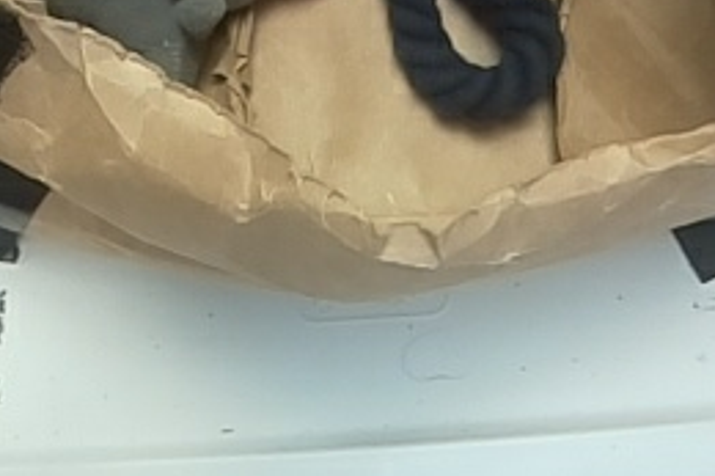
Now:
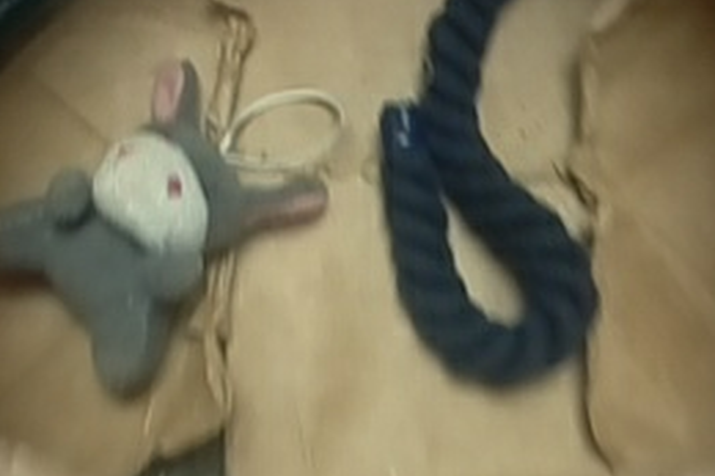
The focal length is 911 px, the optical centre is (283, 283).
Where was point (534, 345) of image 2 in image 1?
[508, 80]
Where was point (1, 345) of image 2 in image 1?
hidden
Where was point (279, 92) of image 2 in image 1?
out of view
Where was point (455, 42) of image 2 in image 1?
out of view
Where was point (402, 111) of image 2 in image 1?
out of view
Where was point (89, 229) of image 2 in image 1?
out of view
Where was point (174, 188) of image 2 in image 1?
out of view
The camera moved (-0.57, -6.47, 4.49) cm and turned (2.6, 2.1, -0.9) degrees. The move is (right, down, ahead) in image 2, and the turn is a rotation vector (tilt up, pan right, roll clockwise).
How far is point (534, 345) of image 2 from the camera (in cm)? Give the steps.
Match in image 1: (508, 80)
Lens distortion: small
With the camera's turn undone = (508, 80) rotated by (-2.6, -2.1, 0.9) degrees = (474, 128)
Parallax in y = 128 - 345 = -217 px
Pixels from centre = 128 - 283 = -155 px
Depth = (focal length · move down - pixels from centre · move ahead) / parallax = (911 · (-6.47) - (-155) · 4.49) / (-217) = (-5894.17 - (-695.95)) / (-217) = -5198.22 / (-217) = 24.0 cm
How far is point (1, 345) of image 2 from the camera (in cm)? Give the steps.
Match in image 1: hidden, so can't triangulate
Depth ≈ 24.9 cm
